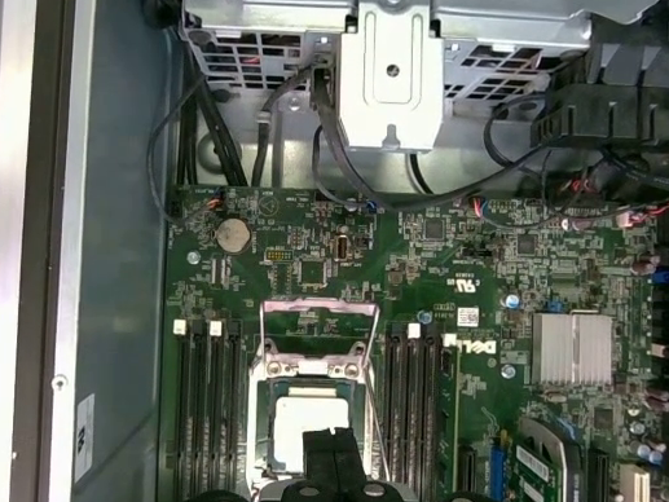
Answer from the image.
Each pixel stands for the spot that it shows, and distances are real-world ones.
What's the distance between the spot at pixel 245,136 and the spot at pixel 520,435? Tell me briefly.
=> 9.6 in
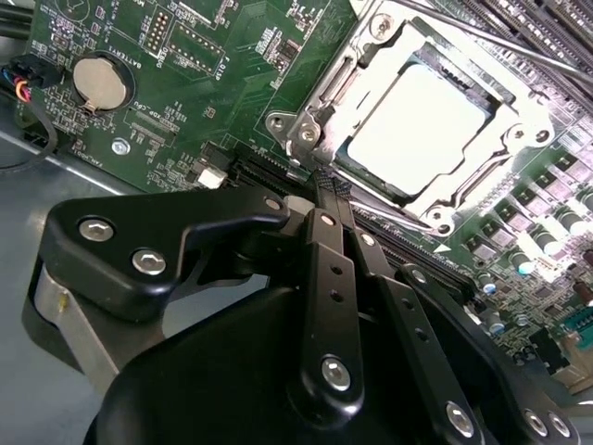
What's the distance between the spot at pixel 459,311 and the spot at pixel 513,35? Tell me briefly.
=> 3.9 in
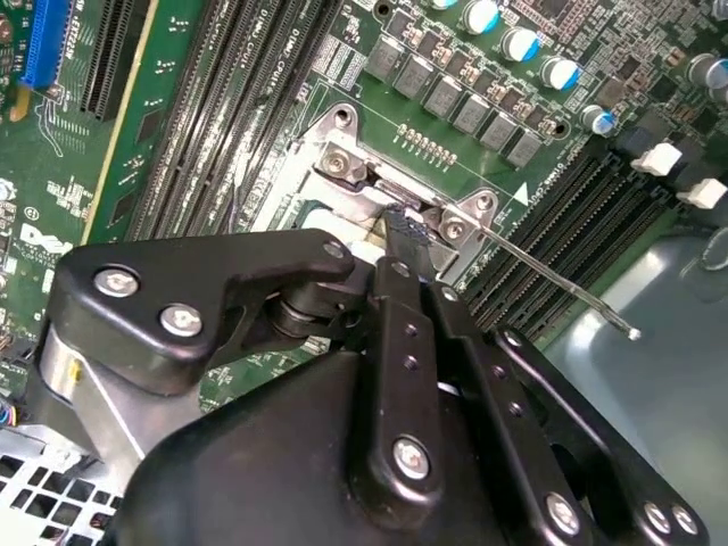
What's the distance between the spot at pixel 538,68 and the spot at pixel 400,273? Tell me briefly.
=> 3.0 in
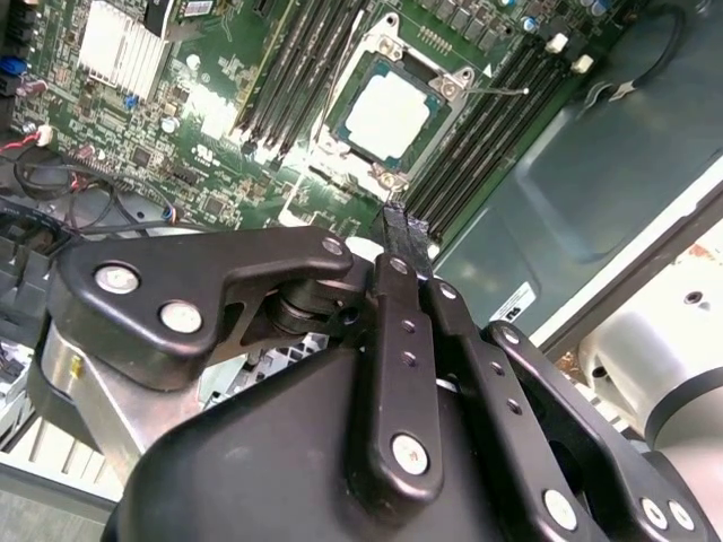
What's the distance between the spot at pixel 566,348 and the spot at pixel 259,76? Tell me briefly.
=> 9.1 in
